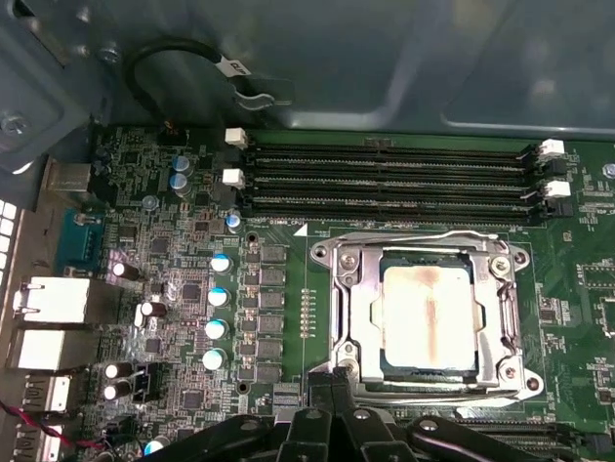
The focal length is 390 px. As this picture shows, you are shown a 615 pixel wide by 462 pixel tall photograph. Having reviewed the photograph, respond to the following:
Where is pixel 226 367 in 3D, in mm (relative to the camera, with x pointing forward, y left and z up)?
(167, 35, -59)

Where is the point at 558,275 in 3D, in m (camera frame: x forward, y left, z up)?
(0.181, -0.118, -0.021)

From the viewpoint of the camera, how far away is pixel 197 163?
0.190 m

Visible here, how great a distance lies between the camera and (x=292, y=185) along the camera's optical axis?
18.5 cm

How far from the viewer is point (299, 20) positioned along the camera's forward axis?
0.132m

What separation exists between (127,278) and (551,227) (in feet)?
0.661

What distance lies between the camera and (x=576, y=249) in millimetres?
184

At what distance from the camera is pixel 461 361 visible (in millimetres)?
163

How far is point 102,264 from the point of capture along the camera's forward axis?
175 mm

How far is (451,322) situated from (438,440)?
7.4cm

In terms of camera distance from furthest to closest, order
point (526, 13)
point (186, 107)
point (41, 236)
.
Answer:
point (186, 107) > point (41, 236) > point (526, 13)

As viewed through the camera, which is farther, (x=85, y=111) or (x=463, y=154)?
(x=463, y=154)

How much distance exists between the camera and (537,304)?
17.7cm

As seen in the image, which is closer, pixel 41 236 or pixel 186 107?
pixel 41 236

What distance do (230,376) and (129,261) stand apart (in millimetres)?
70

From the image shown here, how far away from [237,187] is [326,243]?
4.8 cm

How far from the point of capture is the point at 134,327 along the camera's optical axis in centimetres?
17.0

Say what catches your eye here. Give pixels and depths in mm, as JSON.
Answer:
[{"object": "cpu cover", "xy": [357, 290], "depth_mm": 171}]
